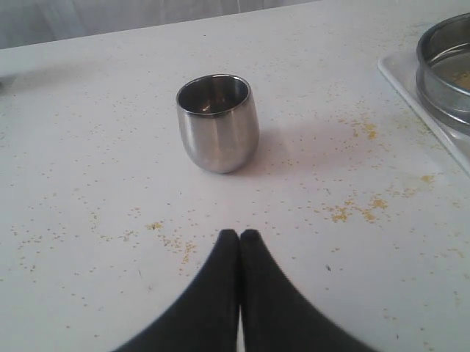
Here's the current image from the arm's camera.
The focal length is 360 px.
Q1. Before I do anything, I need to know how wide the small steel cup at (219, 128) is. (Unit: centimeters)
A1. 7.1 cm

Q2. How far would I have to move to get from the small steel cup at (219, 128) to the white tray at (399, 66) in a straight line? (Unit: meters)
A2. 0.286 m

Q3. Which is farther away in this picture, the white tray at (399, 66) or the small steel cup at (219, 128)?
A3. the white tray

